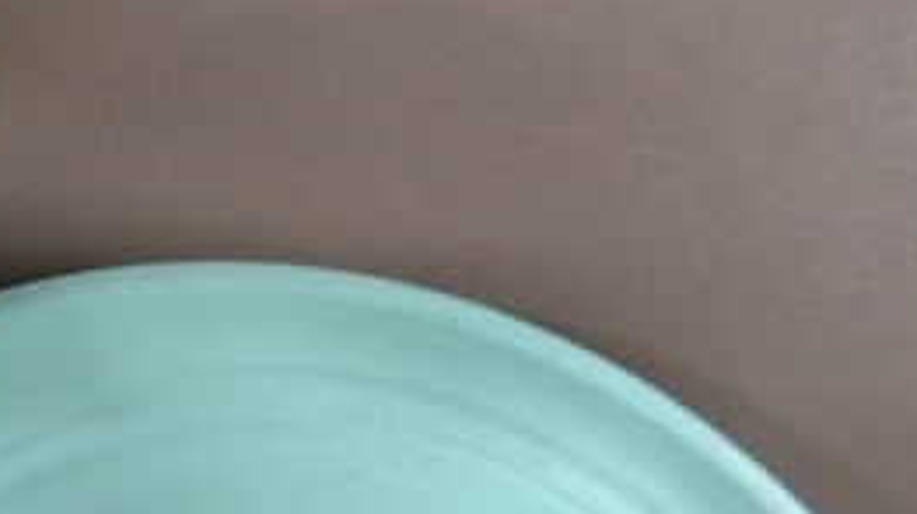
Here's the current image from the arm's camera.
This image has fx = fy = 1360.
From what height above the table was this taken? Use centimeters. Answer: 18.6 centimetres
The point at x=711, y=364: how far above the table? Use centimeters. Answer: 0.0 centimetres
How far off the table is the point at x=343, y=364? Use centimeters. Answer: 1.6 centimetres
